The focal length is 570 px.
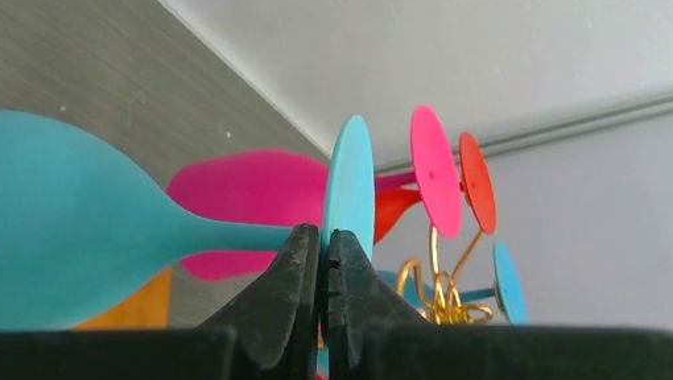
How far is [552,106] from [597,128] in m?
0.091

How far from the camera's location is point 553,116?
97.9cm

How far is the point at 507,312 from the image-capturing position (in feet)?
1.372

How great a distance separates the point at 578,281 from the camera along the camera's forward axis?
0.893 m

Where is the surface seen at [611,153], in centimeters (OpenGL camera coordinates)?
(45.6, 6.1, -94.5)

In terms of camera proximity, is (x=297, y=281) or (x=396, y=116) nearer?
(x=297, y=281)

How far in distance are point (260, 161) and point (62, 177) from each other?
0.212 m

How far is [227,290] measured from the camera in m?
0.683

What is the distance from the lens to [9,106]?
1.540 ft

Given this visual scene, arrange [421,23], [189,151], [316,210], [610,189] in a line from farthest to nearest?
[610,189] > [421,23] > [189,151] > [316,210]

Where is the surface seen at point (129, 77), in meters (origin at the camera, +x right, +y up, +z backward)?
(-0.222, 0.122, -0.606)

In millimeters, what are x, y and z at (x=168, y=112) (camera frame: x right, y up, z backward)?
(-194, 89, -650)

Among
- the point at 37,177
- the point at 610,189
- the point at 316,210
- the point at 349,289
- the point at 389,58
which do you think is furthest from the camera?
the point at 610,189

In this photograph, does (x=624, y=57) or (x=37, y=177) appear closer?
(x=37, y=177)

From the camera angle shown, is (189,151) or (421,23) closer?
(189,151)

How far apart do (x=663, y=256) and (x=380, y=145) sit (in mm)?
484

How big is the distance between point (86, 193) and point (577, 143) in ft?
3.172

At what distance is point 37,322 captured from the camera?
5.49 inches

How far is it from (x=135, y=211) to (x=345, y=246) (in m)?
0.056

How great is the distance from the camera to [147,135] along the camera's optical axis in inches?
24.12

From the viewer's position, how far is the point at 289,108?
0.917 metres

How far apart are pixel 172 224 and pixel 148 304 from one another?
423 millimetres

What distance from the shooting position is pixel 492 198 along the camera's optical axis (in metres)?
0.422
